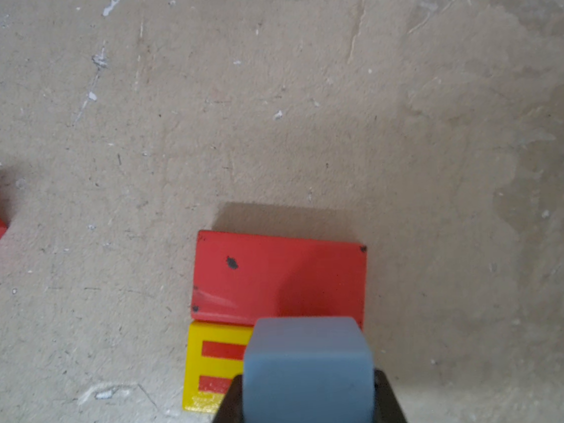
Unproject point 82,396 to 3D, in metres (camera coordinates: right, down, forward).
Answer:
(-0.078, 0.068, 0.138)

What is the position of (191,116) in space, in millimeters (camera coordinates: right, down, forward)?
(-37, -37, 139)

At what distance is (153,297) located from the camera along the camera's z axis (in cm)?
13.7

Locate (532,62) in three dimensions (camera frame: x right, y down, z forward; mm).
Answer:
(98, -55, 125)

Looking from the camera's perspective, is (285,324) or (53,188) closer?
(285,324)

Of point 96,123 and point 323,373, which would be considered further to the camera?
point 96,123

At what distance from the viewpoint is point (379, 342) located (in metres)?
0.13

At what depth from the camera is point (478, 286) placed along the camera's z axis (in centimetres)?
12.4

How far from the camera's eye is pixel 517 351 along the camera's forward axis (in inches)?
4.77

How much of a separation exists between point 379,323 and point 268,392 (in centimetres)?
6.2

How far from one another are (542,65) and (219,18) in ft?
0.43

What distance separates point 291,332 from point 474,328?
7.5 centimetres

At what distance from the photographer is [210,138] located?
0.14 meters

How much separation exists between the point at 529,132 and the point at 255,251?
0.11m

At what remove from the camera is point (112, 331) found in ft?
0.45

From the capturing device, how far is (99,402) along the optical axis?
5.41 inches

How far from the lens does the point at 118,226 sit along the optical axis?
0.460 ft

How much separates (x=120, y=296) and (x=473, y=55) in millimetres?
166

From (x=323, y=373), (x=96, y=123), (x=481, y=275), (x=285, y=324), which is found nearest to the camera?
(x=323, y=373)

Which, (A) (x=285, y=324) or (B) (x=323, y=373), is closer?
(B) (x=323, y=373)

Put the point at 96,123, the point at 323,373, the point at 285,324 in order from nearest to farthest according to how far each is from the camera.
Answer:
the point at 323,373 < the point at 285,324 < the point at 96,123

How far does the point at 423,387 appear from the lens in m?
0.12

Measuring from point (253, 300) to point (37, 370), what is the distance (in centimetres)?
9.5
